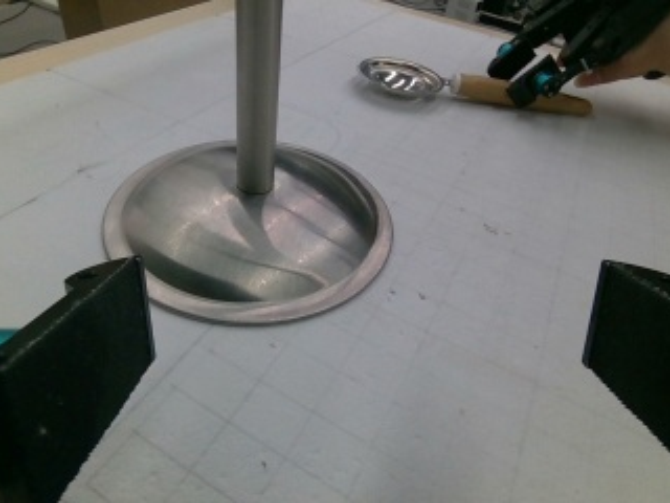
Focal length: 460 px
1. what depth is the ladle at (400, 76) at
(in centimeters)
around 38.3 cm
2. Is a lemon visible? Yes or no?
no
